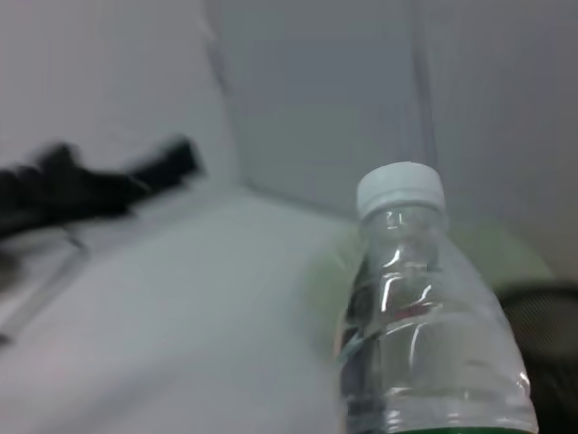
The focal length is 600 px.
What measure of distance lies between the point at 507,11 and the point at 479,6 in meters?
0.03

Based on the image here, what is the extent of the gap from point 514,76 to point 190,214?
551 mm

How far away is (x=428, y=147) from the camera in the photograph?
663 millimetres

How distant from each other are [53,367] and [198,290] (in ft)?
0.61

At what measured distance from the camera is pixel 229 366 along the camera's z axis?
22.71 inches

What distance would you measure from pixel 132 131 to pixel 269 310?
36.4 cm

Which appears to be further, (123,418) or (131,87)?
(131,87)

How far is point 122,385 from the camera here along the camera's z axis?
22.82 inches

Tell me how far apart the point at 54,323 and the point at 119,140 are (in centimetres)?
27.1

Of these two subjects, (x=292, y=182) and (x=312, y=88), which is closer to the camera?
(x=312, y=88)

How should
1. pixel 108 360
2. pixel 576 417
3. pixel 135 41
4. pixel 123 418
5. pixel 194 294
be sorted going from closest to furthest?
pixel 576 417, pixel 123 418, pixel 108 360, pixel 194 294, pixel 135 41

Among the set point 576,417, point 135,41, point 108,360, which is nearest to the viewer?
point 576,417

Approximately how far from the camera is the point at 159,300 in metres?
0.74

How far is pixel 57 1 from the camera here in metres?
0.77

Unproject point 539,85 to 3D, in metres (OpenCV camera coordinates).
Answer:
(0.223, -0.117, 0.536)

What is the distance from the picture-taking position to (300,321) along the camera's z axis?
0.63 metres

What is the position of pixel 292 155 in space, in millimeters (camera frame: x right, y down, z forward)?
(6, -89, 867)

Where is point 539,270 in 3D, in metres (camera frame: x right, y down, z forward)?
(0.254, 0.054, 0.609)

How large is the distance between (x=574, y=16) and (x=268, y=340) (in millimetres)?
401

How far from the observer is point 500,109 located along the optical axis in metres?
0.57

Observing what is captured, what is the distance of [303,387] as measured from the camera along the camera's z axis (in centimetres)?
52.7

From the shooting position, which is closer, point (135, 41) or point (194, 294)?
point (194, 294)

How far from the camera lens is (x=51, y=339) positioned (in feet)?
2.27
